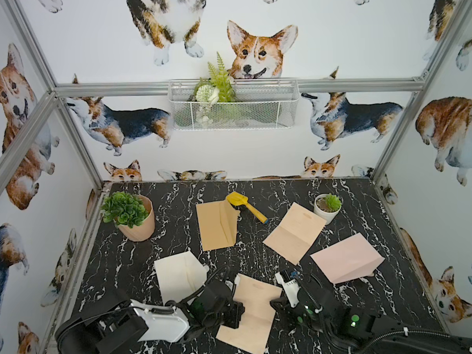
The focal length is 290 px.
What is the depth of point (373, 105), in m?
1.02
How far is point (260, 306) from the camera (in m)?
0.89
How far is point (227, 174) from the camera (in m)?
1.27
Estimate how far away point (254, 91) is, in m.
0.94
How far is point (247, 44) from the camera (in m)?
0.87
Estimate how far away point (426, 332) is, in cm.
51.3
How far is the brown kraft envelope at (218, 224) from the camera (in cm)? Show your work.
Physical span ≈ 14.9 cm
Endpoints: (199, 227), (238, 222)
Span in pixels = √((238 − 199)² + (227 − 222)²) = 39 px
Distance from the camera = focal length × physical span ÷ span in pixels = 290 × 14.9 ÷ 39 = 110.8 cm
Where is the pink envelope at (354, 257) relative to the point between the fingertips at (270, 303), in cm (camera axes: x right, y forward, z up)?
32.0, 19.5, 9.4
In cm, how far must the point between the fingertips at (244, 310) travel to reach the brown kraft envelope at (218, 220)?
35.3
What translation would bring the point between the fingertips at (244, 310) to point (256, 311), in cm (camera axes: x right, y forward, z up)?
3.7, 0.6, -0.3
